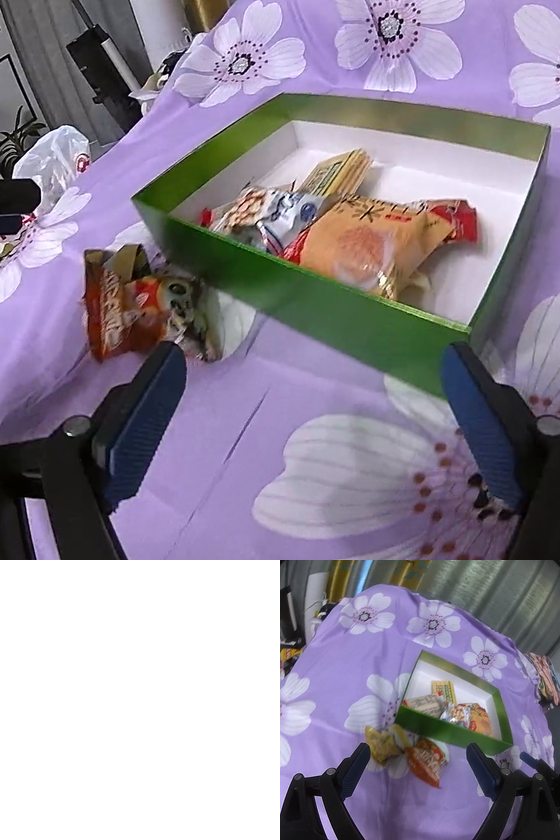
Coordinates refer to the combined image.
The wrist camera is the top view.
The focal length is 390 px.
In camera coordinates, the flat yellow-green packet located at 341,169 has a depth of 311 mm.
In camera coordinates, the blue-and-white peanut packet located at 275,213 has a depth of 239 mm.
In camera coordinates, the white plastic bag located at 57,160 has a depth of 762 mm.
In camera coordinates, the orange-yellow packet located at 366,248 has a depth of 202 mm.
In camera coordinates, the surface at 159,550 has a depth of 164 mm.
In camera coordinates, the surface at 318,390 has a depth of 216 mm.
